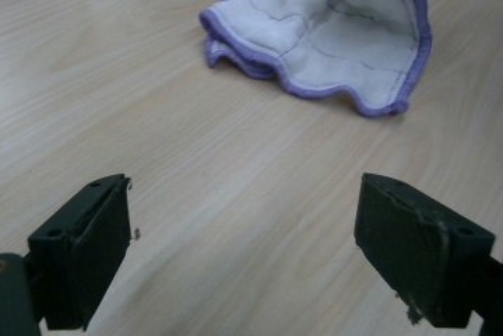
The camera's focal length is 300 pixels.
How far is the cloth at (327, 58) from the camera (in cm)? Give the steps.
Actual size ~ 14.5 cm
Edges: (206, 58), (426, 58)
Size in the image = 426 - 206 = 220 px
Depth = focal length * actual size / size in the image = 300 * 14.5 / 220 = 19.8 cm
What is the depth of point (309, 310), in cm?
11.5
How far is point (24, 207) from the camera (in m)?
0.13
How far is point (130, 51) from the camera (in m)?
0.19
